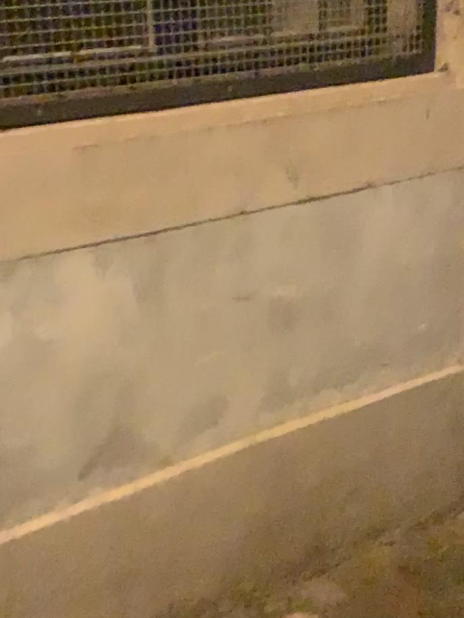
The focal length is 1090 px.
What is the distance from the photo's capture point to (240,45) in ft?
6.39

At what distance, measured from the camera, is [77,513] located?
179 centimetres

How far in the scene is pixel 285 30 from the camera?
2.00 metres

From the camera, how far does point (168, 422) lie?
189 cm

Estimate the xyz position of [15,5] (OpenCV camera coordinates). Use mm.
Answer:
(-323, -455, 1646)

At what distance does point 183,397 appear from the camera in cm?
190

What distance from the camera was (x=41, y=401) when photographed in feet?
5.62

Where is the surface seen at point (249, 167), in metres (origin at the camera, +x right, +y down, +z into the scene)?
(0.03, -0.24, 1.87)

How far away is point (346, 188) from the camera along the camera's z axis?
2.02m

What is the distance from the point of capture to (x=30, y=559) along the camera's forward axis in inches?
68.9

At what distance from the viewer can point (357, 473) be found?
219 centimetres
